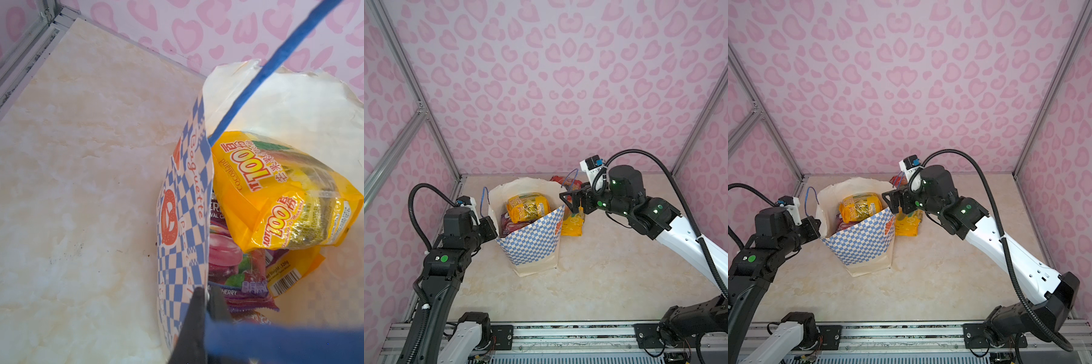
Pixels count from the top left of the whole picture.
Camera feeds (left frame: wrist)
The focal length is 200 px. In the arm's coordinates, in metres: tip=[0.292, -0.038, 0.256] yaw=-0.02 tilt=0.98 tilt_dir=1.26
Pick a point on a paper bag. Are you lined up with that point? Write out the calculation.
Paper bag: pixel (195, 176)
Where the gripper would land if it went straight down: (173, 295)
Gap right in the picture: about -0.005 m (as if seen from straight overhead; perspective puts the point's pixel right of the landing spot)
Gap up in the picture: about 0.059 m
Picture right, in the arm's axes = (cos(yaw), sin(yaw)) = (cos(-0.02), sin(-0.02)) = (1.000, -0.020)
Picture up, in the arm's axes = (-sin(yaw), cos(yaw)) = (0.020, 1.000)
Move = gap right * picture right + gap up * picture up = -0.005 * (1.000, -0.020) + 0.059 * (0.020, 1.000) = (-0.004, 0.059) m
Goal = tip + move = (0.292, -0.038) + (-0.004, 0.059) = (0.288, 0.021) m
Length of the move = sqrt((-0.004)^2 + 0.059^2) = 0.059 m
Lined up (within 0.02 m)? 0.059 >= 0.02, so no
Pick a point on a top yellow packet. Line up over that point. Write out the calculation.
Top yellow packet: pixel (278, 195)
Where the gripper would land if it went straight down: (173, 295)
Gap right in the picture: about 0.086 m
Gap up in the picture: about 0.074 m
Picture right, in the arm's axes = (cos(yaw), sin(yaw)) = (cos(-0.02), sin(-0.02)) = (1.000, -0.020)
Picture up, in the arm's axes = (-sin(yaw), cos(yaw)) = (0.020, 1.000)
Move = gap right * picture right + gap up * picture up = 0.086 * (1.000, -0.020) + 0.074 * (0.020, 1.000) = (0.087, 0.072) m
Goal = tip + move = (0.292, -0.038) + (0.087, 0.072) = (0.379, 0.034) m
Length of the move = sqrt(0.087^2 + 0.072^2) = 0.113 m
Lined up already (within 0.02 m)? 0.113 >= 0.02, so no
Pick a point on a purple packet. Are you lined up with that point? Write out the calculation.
Purple packet: pixel (224, 261)
Where the gripper would land if it went straight down: (173, 295)
Gap right in the picture: about 0.068 m
Gap up in the picture: about 0.027 m
Picture right, in the arm's axes = (cos(yaw), sin(yaw)) = (cos(-0.02), sin(-0.02)) = (1.000, -0.020)
Picture up, in the arm's axes = (-sin(yaw), cos(yaw)) = (0.020, 1.000)
Move = gap right * picture right + gap up * picture up = 0.068 * (1.000, -0.020) + 0.027 * (0.020, 1.000) = (0.069, 0.026) m
Goal = tip + move = (0.292, -0.038) + (0.069, 0.026) = (0.361, -0.012) m
Length of the move = sqrt(0.069^2 + 0.026^2) = 0.074 m
Lined up (within 0.02 m)? 0.074 >= 0.02, so no
